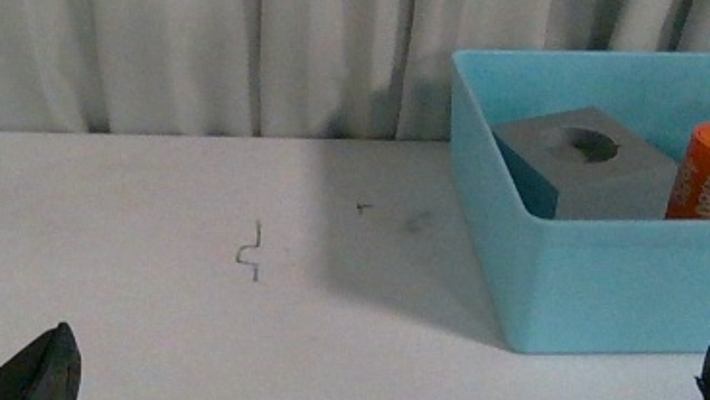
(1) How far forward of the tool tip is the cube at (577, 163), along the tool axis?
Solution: Around 35.2 cm to go.
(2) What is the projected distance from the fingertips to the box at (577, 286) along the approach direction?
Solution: Still 26.5 cm.
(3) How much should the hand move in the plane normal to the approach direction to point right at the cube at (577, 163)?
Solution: Move 16.7 cm to the right and 17.1 cm down.
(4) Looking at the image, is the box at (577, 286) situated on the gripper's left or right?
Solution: Right, no doubt.
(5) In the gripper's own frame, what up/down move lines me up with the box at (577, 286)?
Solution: For the arm to point straight at the box at (577, 286), its up/down shift in gripper coordinates is 20.2 cm down.
